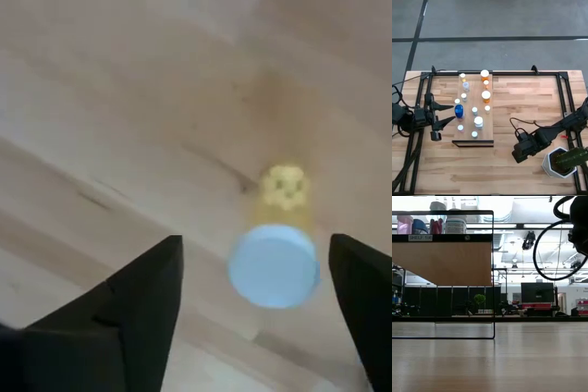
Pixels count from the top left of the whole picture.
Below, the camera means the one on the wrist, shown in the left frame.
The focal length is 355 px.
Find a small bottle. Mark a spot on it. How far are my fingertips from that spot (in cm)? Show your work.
Where the fingertips would meet: at (264, 253), depth: about 10.9 cm
Small bottle: at (273, 265), depth: about 9.2 cm
Forward = object depth - fingertip depth = 9.2 - 10.9 = -1.7 cm
Right of the fingertips: about 0.1 cm
Down from the fingertips: about 0.0 cm
Total distance = sqrt(forward^2 + right^2 + down^2) = sqrt((-1.7)^2 + 0.1^2 + 0.0^2) = 1.7 cm
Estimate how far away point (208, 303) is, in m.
0.191
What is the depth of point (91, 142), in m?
0.160
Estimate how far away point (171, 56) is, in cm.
13.6
